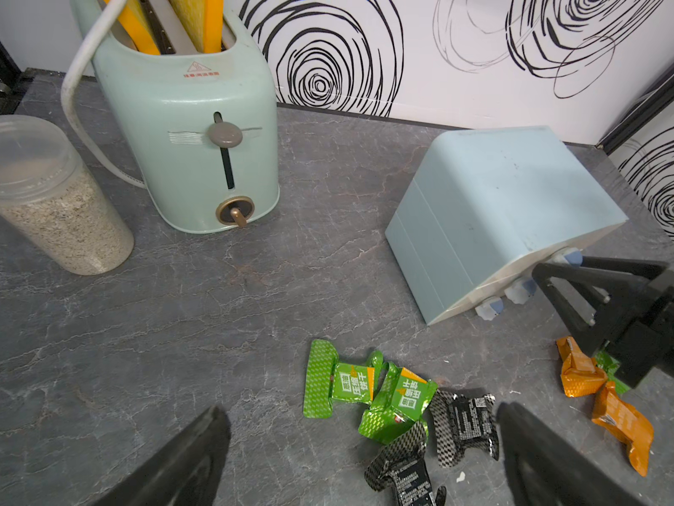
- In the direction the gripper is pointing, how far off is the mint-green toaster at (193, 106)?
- 17.1 cm.
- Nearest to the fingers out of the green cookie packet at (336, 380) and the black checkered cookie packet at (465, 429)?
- The green cookie packet.
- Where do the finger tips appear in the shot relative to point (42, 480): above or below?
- Above.
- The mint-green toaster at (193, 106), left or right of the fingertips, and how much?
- Left by 12.6 cm.
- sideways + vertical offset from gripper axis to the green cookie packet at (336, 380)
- Left by 2.6 cm / down by 13.9 cm.
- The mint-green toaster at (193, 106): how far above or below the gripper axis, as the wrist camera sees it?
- Up by 8.6 cm.
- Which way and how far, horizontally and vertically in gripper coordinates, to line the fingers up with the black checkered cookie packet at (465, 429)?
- Right by 10.4 cm / down by 18.9 cm.
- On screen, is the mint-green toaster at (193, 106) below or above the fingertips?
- Above.
